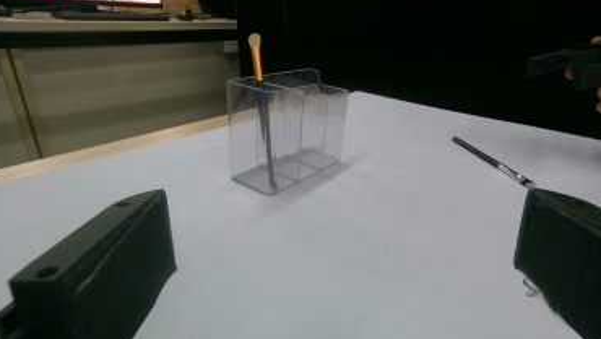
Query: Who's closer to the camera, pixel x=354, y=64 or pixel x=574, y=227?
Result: Pixel x=574, y=227
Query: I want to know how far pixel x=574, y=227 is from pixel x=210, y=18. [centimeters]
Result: 224.3cm
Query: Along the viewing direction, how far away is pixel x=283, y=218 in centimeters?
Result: 30.6cm
